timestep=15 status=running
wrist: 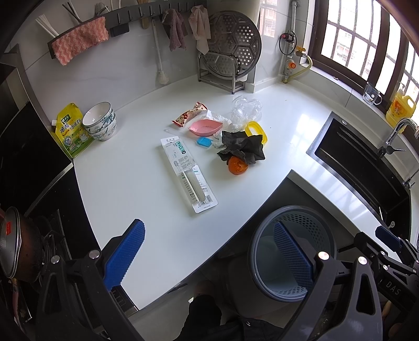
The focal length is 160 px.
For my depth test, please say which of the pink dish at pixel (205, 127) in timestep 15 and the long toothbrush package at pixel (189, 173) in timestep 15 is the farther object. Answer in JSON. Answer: {"estimate": "pink dish"}
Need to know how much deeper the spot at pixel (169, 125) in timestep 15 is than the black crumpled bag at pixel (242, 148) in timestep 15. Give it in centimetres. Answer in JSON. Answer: {"estimate_cm": 14}
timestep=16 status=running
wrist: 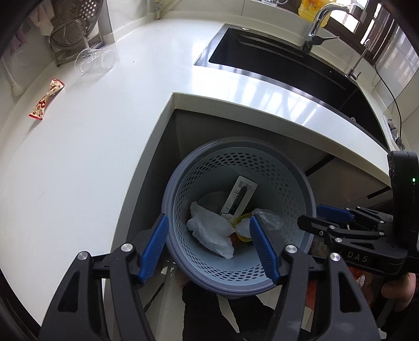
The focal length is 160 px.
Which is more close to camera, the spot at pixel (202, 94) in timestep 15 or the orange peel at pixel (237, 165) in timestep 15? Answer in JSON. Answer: {"estimate": "orange peel at pixel (237, 165) in timestep 15"}
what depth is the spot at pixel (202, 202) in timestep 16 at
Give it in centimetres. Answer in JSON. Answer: {"estimate_cm": 45}
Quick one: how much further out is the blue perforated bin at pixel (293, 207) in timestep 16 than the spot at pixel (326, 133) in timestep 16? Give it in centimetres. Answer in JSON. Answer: {"estimate_cm": 7}
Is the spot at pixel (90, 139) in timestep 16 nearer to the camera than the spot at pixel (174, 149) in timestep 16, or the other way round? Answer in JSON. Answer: {"estimate": "spot at pixel (90, 139) in timestep 16"}
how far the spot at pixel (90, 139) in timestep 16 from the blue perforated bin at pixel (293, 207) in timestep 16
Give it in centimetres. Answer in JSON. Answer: {"estimate_cm": 38}
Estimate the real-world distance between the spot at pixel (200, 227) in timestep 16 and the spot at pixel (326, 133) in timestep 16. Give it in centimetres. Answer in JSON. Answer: {"estimate_cm": 35}
